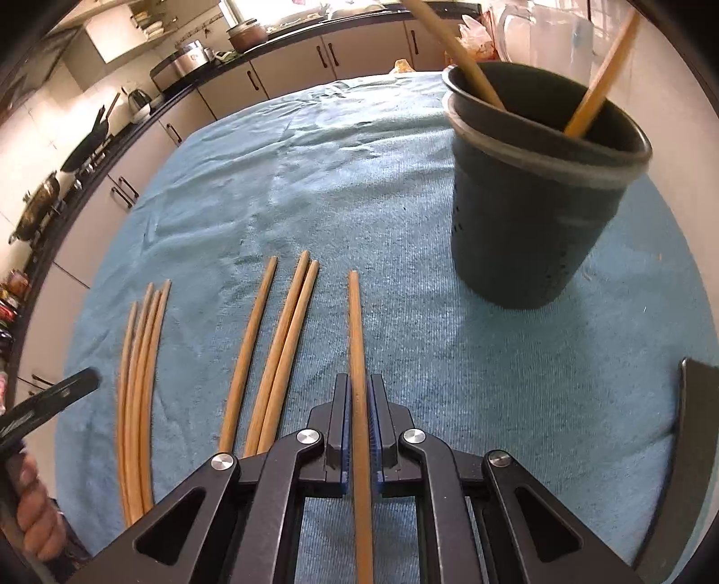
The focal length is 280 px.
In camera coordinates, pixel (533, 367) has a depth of 111 mm.
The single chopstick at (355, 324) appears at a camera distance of 139 mm.
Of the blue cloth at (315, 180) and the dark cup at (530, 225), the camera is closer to the dark cup.
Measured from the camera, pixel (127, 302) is 209 mm away.
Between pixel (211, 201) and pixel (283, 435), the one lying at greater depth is pixel (211, 201).
